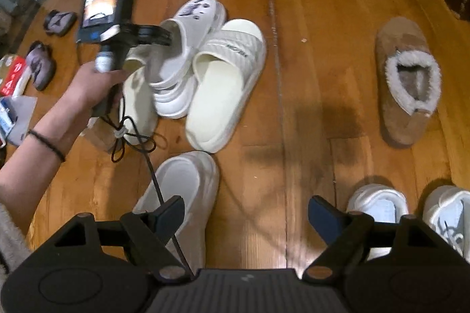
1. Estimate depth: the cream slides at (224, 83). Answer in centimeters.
42 centimeters.
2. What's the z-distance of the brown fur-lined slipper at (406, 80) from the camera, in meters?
0.30 meters.
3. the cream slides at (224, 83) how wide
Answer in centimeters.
11 centimeters.
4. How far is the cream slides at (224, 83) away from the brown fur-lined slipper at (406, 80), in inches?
11 inches.
